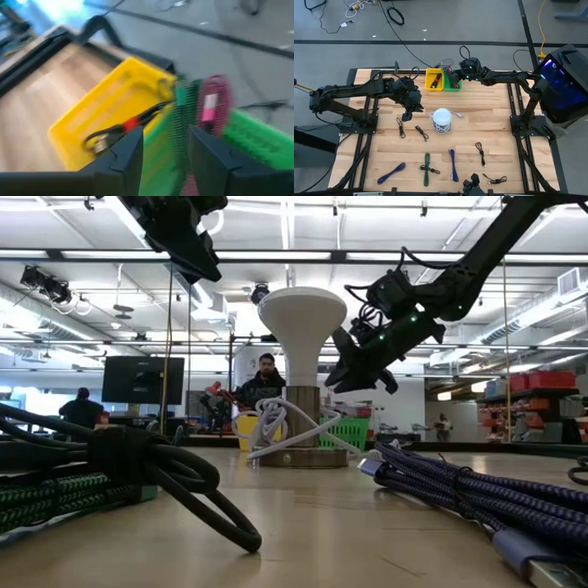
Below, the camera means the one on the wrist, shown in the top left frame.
How far would the fingers have to move in a straight line to touch the yellow bin at (98, 117)? In centimetres, please. Format: JSON
Answer: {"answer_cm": 18.3}
how far till the fingertips are even with the green bin at (264, 147)
In centimetres, please. Format: JSON
Answer: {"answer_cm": 4.5}
Alignment to the green bin at (264, 147), two components please: lateral and vertical. In centimetres, please. Format: JSON Use signs: + is right and up.
Answer: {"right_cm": 9.3, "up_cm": -4.1}
